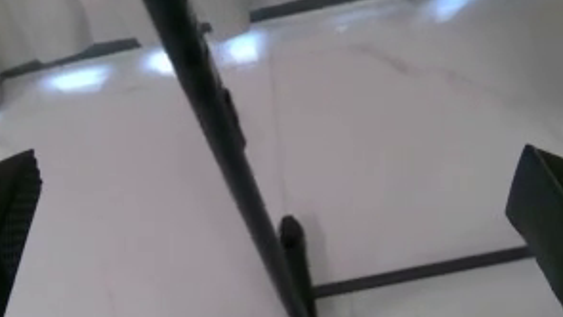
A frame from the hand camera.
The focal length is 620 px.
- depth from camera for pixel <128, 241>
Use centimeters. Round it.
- 105cm.
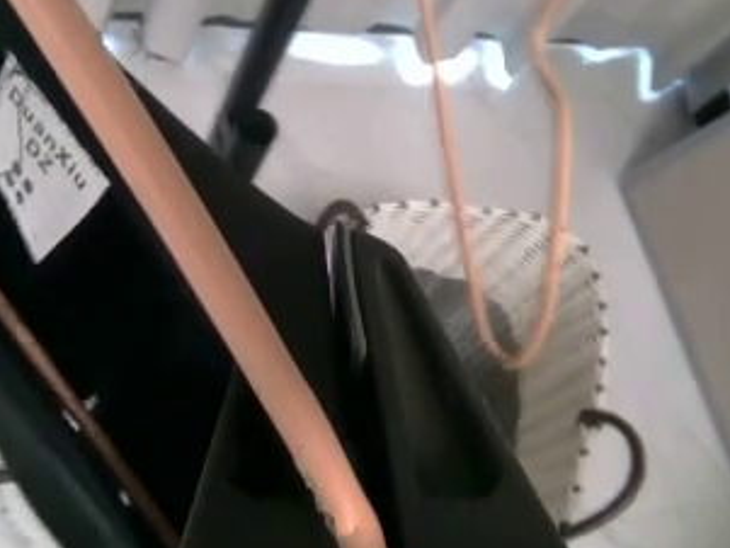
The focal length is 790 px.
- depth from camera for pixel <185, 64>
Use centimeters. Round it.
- 130cm.
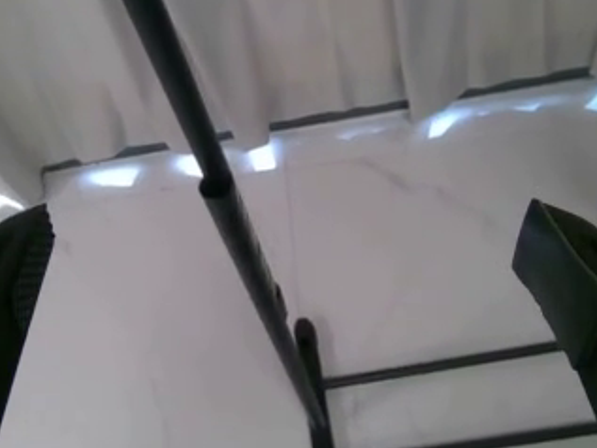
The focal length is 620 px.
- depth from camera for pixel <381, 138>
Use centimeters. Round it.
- 141cm.
